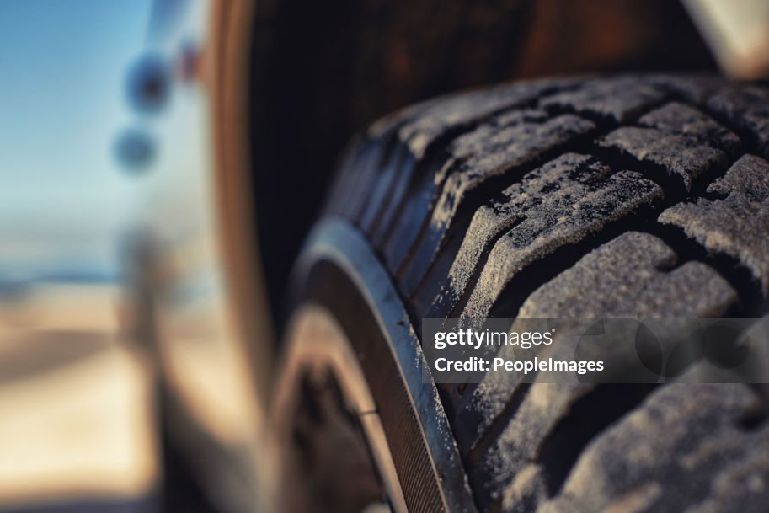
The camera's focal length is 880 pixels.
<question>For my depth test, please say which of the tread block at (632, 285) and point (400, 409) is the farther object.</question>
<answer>point (400, 409)</answer>
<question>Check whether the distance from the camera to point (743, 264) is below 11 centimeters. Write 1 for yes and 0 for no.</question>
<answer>0</answer>
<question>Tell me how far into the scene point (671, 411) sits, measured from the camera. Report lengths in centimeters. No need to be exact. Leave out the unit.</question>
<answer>24</answer>
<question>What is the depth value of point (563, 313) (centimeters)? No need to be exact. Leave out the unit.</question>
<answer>27</answer>
